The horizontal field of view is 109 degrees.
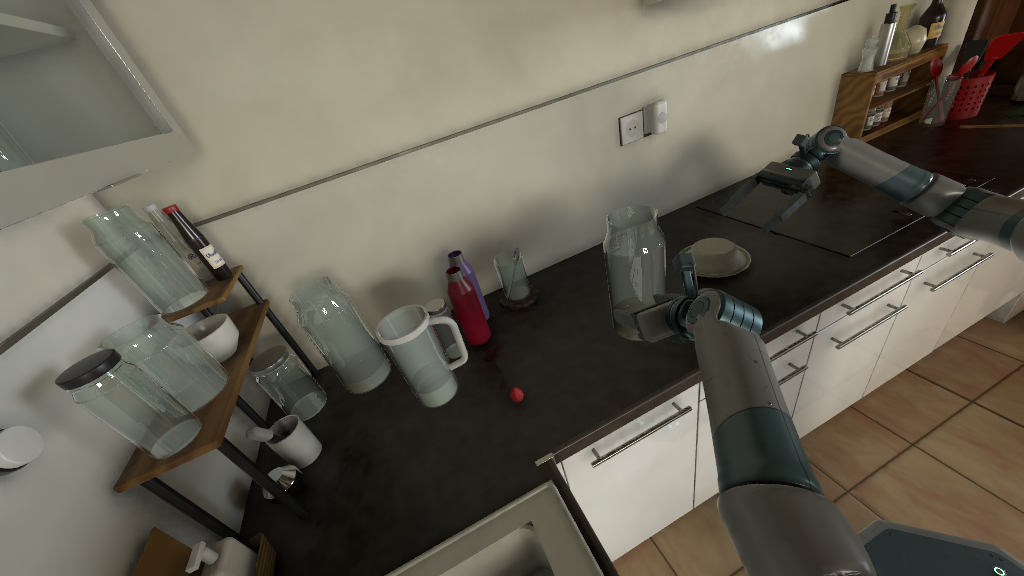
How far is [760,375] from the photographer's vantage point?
382 millimetres

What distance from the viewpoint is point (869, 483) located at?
1.304 m

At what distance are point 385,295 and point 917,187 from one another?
1.384m

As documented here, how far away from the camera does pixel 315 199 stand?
3.038 ft

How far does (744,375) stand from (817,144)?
0.875 meters

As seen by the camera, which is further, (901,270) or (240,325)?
(901,270)

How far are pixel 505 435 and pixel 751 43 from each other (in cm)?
144.2

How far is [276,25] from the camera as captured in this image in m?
0.766

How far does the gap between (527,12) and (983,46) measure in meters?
1.836

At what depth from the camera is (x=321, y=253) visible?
988 millimetres

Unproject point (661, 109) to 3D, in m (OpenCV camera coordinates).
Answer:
(0.463, -0.553, 1.140)

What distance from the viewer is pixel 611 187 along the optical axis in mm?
1249

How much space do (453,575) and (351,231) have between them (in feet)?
2.654

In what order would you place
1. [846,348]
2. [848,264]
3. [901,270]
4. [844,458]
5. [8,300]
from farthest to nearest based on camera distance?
[844,458], [846,348], [901,270], [848,264], [8,300]

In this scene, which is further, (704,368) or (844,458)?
(844,458)

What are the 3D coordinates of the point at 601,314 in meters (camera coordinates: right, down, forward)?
(0.248, 0.073, 1.019)

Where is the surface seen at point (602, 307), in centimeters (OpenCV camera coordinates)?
(25.7, 5.5, 104.3)

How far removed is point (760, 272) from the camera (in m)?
1.000

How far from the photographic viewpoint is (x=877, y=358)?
125.0 cm

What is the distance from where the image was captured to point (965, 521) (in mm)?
1162

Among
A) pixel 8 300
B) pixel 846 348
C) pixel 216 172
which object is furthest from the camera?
pixel 846 348

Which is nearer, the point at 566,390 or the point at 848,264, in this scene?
the point at 566,390

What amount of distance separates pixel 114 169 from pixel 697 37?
4.650ft
